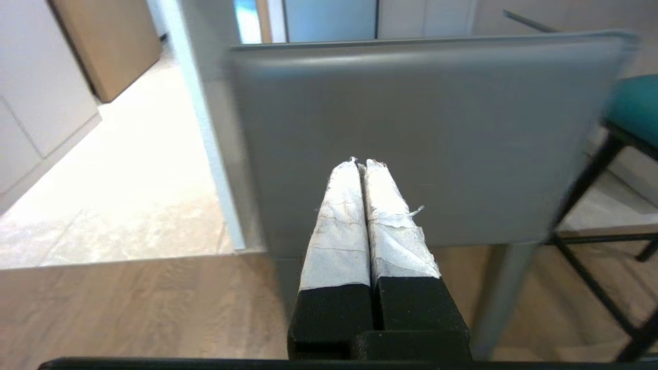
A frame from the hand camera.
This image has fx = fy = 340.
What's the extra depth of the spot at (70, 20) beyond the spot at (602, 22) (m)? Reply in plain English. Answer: Something like 0.59m.
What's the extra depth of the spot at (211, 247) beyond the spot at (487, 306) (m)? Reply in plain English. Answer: Something like 0.65m.
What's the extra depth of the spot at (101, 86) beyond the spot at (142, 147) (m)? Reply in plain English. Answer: Something like 0.43m.
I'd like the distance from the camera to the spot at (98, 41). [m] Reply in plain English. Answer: The depth is 2.16m.
